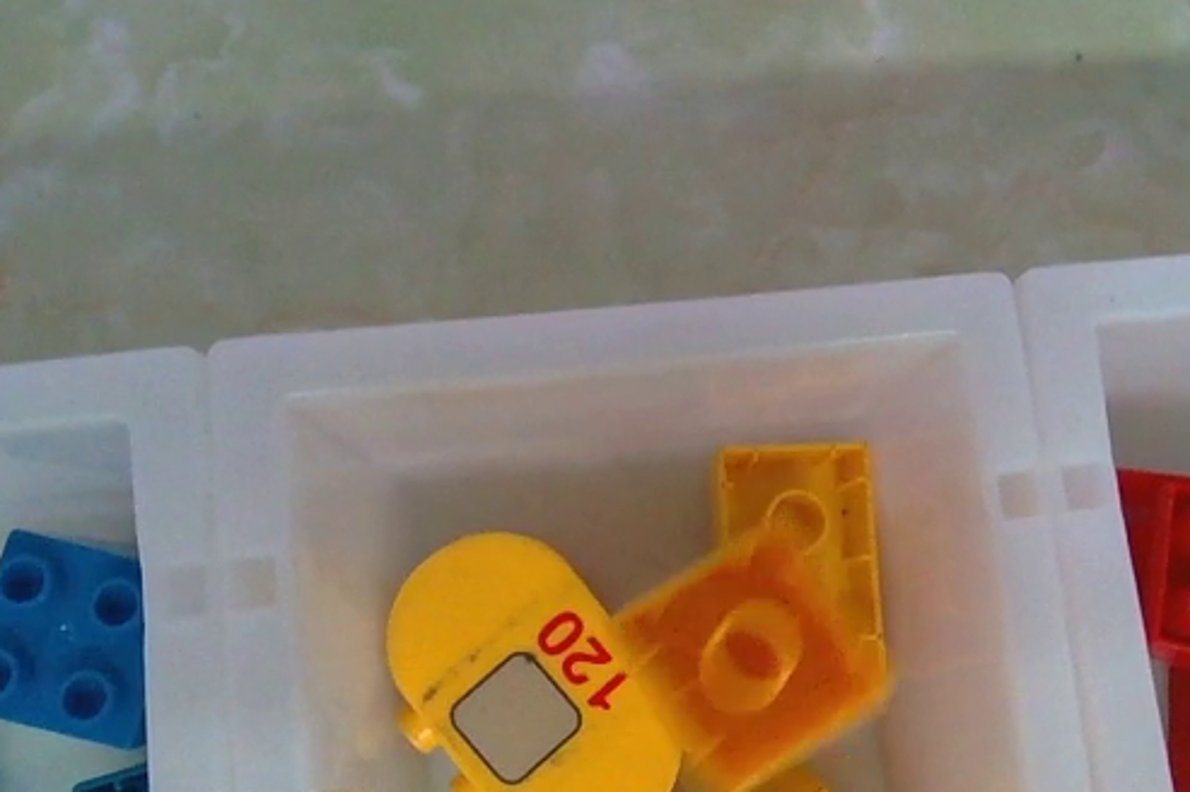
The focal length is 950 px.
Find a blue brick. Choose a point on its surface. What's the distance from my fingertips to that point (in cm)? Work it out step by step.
Where the fingertips would meet: at (713, 783), depth: about 9.5 cm
Blue brick: at (56, 655), depth: about 16.2 cm
Ahead = object depth - fingertip depth = 16.2 - 9.5 = 6.7 cm
Right of the fingertips: about -11.3 cm
Down from the fingertips: about -0.1 cm
Distance = sqrt(ahead^2 + right^2 + down^2) = sqrt(6.7^2 + (-11.3)^2 + (-0.1)^2) = 13.1 cm
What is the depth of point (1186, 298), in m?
0.148
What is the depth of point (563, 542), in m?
0.207
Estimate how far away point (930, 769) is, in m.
0.181
